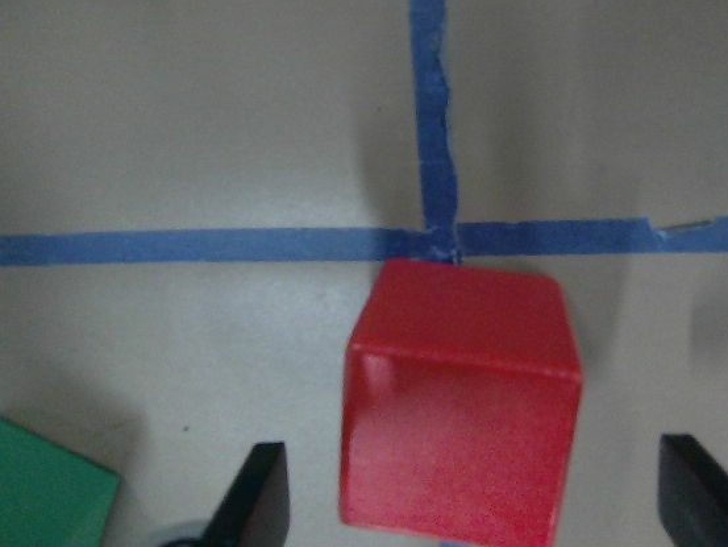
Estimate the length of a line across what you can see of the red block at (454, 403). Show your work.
True size: about 4.7 cm
Endpoints: (344, 391), (576, 418)
Size in pixels = sqrt((576 - 344)^2 + (418 - 391)^2) = 234 px
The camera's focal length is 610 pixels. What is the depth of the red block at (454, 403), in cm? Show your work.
Depth = focal length * true size / size in pixels = 610 * 4.7 / 234 = 12.3 cm
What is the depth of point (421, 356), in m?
0.122
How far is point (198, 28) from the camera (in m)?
0.159
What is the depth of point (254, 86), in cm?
16.2
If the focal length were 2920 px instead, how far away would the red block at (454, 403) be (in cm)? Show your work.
Depth = focal length * true size / size in pixels = 2920 * 4.7 / 234 = 58.6 cm
